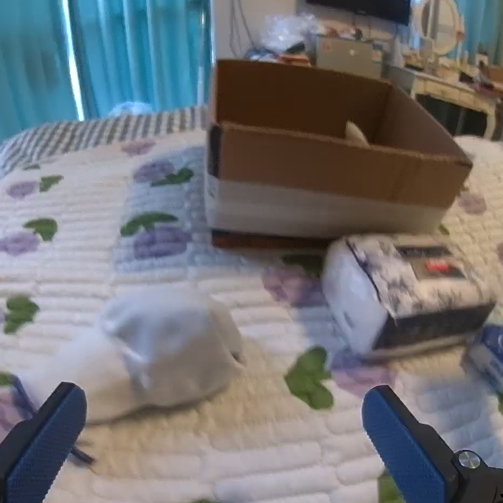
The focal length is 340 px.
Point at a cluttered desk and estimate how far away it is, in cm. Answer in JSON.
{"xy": [441, 74], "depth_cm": 139.7}
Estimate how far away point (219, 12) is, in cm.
146.7
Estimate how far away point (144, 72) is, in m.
1.763
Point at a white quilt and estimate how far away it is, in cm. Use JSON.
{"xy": [224, 469], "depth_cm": 15.7}
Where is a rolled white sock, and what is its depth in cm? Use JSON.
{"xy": [165, 351], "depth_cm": 15.2}
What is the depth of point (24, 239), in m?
0.274
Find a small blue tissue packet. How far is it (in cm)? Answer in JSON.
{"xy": [495, 355], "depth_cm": 17.6}
